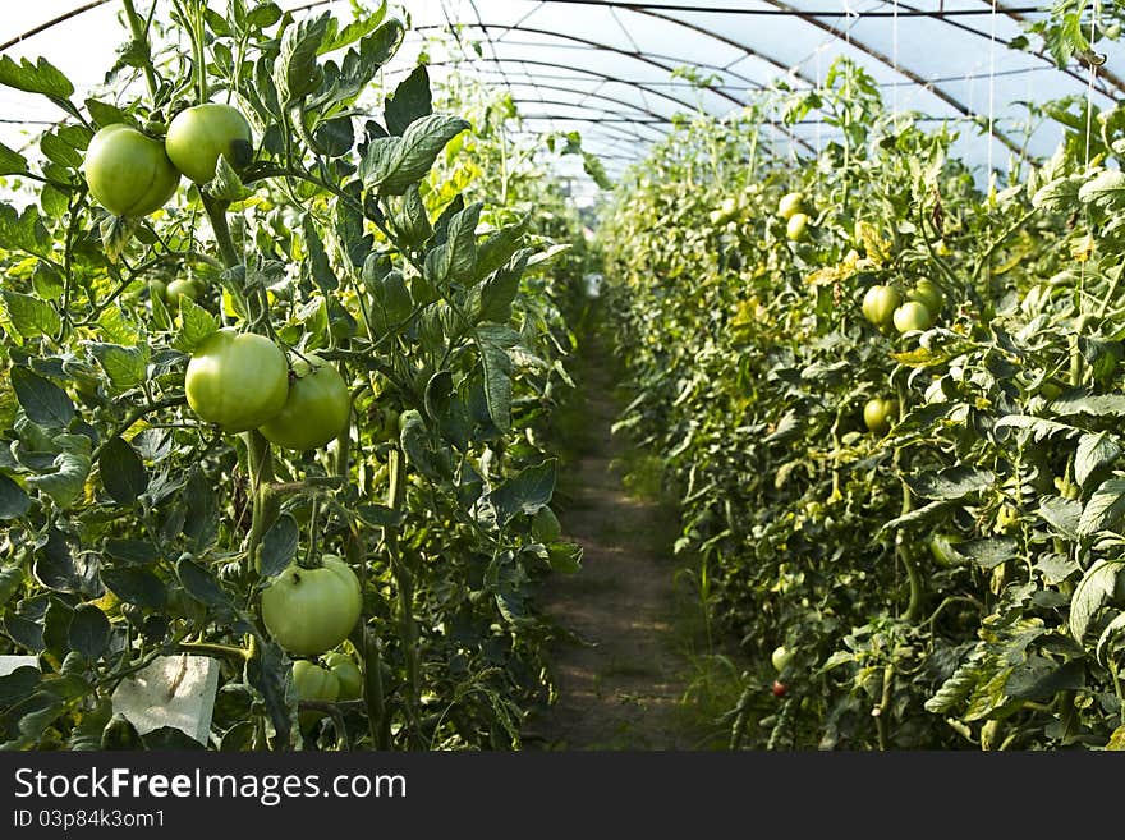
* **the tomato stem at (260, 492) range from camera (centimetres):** 125
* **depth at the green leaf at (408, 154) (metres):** 1.15
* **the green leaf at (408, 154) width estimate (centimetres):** 4
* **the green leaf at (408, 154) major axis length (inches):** 3
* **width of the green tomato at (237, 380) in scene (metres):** 0.08
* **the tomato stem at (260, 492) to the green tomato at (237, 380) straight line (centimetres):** 17
